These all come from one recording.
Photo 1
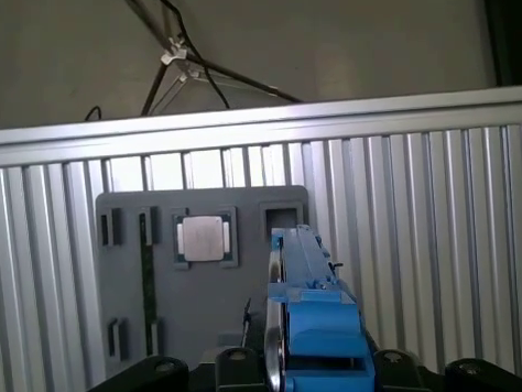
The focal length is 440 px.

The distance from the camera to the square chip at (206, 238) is 0.41m.
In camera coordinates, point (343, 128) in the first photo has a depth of 0.43m.
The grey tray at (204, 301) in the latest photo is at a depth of 0.42m.
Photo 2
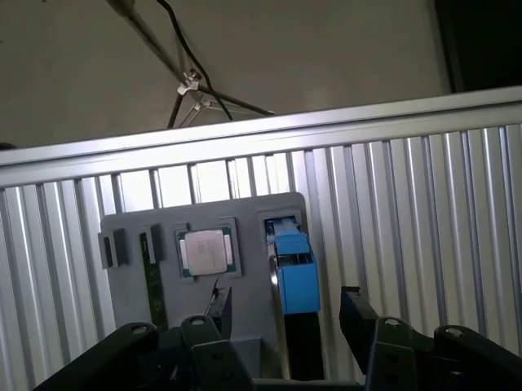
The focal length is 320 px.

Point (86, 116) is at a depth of 1.15m.
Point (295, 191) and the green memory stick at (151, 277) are 0.17m apart.
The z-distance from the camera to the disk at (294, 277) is 0.18m.
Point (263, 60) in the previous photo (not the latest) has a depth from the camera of 1.21m.
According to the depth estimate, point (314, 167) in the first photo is 0.43m from the camera.
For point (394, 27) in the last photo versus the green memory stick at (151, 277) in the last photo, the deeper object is point (394, 27) in the last photo.
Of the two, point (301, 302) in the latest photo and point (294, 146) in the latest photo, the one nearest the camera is point (301, 302) in the latest photo.
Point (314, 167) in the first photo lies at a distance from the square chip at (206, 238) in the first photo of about 0.13m.
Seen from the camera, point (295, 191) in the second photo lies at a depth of 0.34m.
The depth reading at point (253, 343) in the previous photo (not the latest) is 0.12m.
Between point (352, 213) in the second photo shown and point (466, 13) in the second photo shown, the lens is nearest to point (352, 213) in the second photo shown.
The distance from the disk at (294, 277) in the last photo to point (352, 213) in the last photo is 0.18m.
